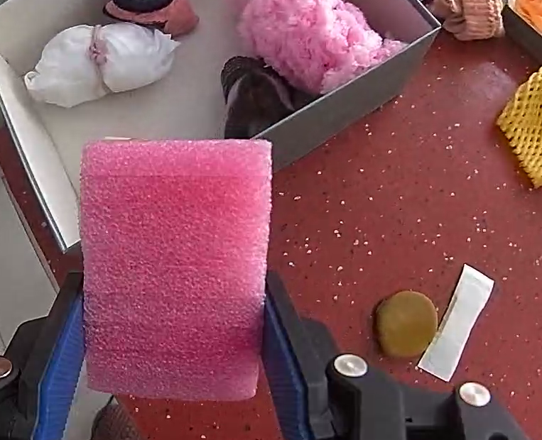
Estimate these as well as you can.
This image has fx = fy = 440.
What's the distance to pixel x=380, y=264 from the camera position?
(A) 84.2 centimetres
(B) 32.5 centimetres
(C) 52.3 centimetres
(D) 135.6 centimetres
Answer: B
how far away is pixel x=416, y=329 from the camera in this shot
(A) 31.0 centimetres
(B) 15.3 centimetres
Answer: A
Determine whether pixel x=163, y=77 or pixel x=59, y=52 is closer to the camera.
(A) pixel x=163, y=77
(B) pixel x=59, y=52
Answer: B
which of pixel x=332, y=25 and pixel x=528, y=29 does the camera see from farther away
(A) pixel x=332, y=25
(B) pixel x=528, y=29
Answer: B
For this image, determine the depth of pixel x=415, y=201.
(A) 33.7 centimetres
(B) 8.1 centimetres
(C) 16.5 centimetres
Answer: A
